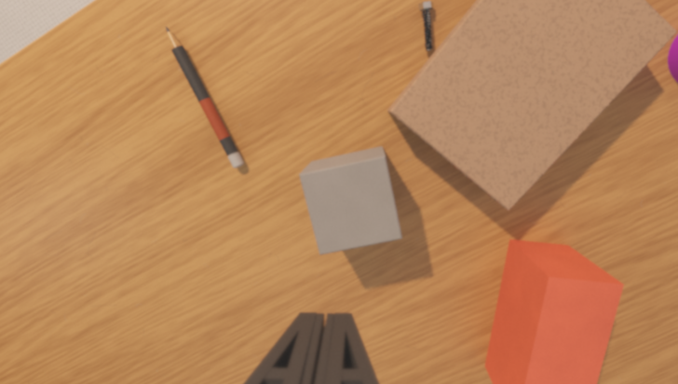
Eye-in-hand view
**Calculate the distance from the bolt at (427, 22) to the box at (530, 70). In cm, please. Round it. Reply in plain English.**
Straight-line distance, the bolt at (427, 22) to the box at (530, 70): 7 centimeters.

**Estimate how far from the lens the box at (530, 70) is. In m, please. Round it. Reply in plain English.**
Along the camera's viewing axis, the box at (530, 70) is 0.19 meters out.

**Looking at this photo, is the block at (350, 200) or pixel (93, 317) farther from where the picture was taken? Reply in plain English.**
Out of the block at (350, 200) and pixel (93, 317), the one further from the camera is pixel (93, 317).

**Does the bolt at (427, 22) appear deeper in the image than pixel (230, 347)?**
No.

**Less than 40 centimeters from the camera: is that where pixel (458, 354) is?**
Yes.

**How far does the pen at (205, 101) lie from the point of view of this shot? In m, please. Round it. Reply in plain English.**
The z-distance from the camera to the pen at (205, 101) is 0.24 meters.

